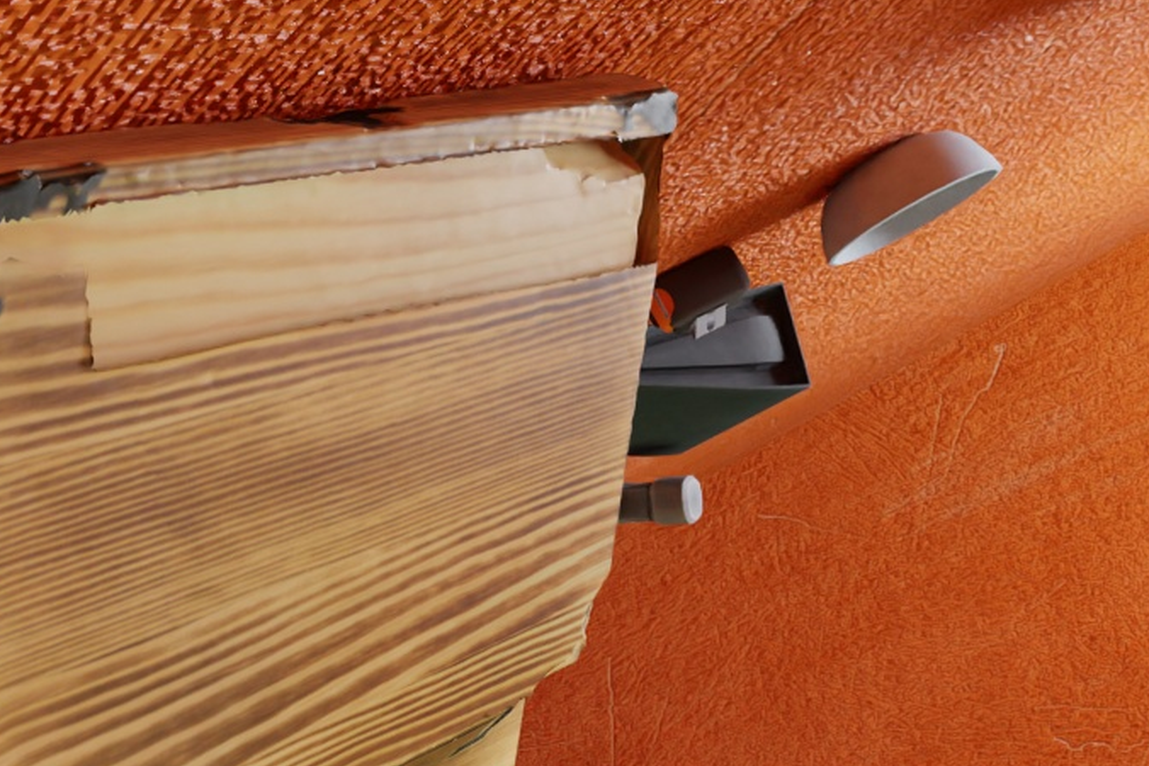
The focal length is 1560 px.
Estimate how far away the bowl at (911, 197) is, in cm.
89.8
